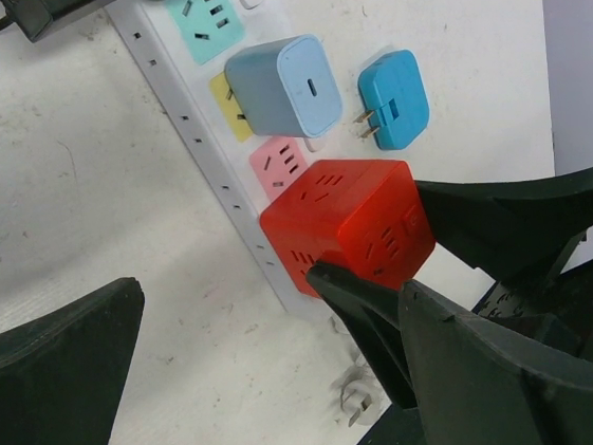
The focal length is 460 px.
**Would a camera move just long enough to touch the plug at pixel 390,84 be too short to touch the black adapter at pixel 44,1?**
No

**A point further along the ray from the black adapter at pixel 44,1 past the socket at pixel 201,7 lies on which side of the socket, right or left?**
Right

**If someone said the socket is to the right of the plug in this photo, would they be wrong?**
Yes

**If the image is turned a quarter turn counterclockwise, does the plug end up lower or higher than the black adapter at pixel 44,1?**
Higher

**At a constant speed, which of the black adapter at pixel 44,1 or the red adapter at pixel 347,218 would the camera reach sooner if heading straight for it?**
The black adapter

